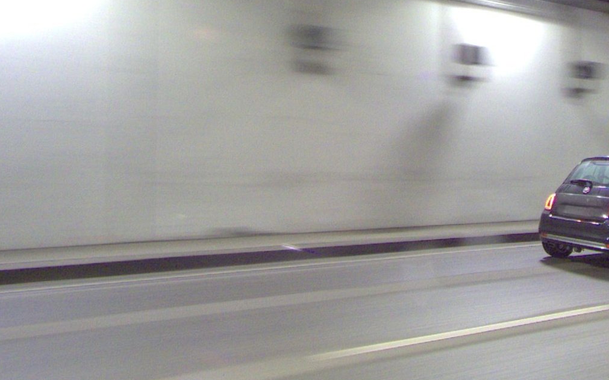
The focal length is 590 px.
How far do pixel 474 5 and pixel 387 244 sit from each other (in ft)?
17.1

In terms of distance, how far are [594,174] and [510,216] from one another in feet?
3.65

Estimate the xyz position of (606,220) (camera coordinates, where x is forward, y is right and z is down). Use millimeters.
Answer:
(6791, 3627, 369)

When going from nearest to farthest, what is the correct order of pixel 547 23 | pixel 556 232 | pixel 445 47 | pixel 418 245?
pixel 556 232 → pixel 418 245 → pixel 445 47 → pixel 547 23

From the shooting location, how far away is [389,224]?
8.97 m

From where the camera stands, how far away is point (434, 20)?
406 inches

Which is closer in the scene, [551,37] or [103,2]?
[103,2]

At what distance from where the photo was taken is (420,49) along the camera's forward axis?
1029 cm

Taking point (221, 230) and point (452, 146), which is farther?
point (452, 146)

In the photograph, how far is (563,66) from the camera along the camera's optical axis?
11.7 m

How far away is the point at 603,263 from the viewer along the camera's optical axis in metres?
6.84

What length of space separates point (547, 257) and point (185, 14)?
5.91 metres

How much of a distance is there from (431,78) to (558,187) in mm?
4095

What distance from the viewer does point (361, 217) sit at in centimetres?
978

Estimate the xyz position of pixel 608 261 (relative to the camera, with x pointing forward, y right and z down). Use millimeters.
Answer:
(6766, 3626, 833)

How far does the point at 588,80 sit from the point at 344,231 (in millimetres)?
6632

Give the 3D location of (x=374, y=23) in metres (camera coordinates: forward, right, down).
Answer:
(9.85, 1.19, -2.73)

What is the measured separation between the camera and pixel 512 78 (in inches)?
442

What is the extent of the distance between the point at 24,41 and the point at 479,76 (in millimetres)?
7477

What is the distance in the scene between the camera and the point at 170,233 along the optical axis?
330 inches

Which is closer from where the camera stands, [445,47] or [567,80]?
[445,47]

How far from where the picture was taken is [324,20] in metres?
8.97

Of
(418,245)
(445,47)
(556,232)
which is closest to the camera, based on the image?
(556,232)
